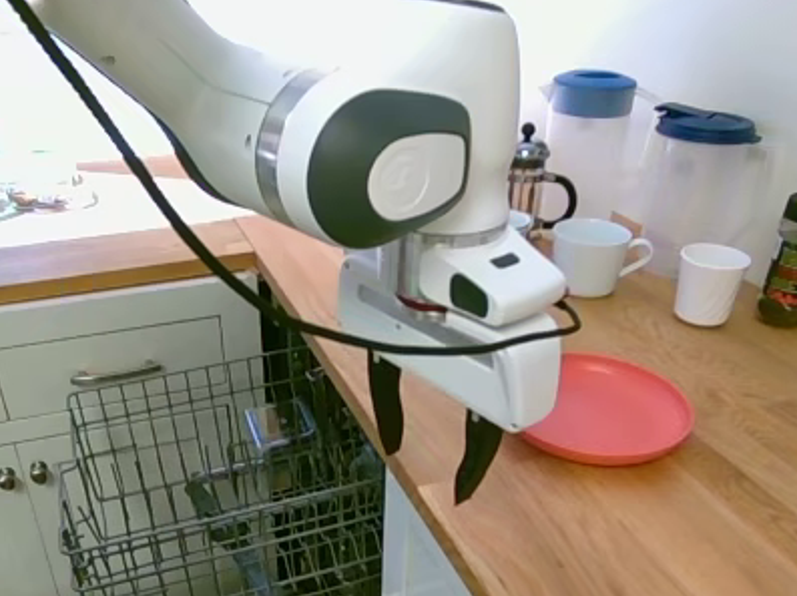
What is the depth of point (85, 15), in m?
0.374
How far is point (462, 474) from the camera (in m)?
0.595
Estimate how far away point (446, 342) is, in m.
0.545
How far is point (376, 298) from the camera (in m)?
0.597
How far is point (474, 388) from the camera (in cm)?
53.8
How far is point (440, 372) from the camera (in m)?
0.561
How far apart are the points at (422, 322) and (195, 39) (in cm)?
23.7
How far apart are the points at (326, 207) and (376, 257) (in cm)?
17.7
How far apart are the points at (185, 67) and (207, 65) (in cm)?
1.7
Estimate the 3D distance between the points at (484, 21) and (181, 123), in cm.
18.3
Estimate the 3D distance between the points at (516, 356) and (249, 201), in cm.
19.0
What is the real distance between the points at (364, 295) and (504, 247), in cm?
13.5
